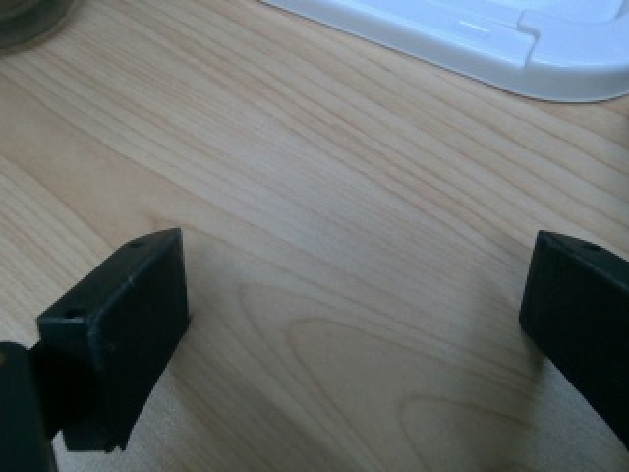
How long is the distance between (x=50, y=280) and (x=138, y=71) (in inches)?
2.93

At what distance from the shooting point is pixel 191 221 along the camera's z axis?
114mm

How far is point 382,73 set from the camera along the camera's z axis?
0.457 ft

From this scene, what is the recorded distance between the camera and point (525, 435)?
8.9cm

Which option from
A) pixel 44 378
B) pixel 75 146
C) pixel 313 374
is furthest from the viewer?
pixel 75 146

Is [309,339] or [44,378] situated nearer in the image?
[44,378]

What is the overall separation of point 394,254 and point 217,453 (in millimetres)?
61

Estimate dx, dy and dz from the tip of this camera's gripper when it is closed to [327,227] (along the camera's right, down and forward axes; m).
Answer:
(-0.005, -0.009, 0.000)

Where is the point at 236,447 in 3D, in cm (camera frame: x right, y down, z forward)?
(-1.6, 4.4, 8.8)

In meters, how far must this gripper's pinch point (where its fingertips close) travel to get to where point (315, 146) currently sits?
0.04

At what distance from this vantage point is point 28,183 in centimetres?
11.9

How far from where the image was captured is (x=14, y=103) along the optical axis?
134mm

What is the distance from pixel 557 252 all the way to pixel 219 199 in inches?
3.20

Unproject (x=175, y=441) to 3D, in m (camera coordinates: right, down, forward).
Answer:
(-0.029, 0.043, 0.089)

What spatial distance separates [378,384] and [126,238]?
7.2cm

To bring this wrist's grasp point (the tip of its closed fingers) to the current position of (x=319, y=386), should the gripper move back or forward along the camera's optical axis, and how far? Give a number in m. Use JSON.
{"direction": "back", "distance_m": 0.018}

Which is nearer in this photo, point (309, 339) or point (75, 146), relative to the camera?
point (309, 339)

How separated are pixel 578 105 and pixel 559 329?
88 mm

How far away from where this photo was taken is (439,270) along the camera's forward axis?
0.350 feet

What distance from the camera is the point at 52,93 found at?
0.14 metres

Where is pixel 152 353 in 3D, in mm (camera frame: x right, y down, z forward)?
(-28, 20, 74)

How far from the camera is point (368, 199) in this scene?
117mm

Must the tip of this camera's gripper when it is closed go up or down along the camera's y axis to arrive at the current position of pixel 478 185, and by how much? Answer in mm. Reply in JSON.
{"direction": "up", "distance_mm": 20}

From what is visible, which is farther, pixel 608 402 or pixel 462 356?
pixel 462 356

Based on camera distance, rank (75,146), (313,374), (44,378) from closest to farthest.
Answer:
(44,378) < (313,374) < (75,146)

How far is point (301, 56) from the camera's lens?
0.470 feet
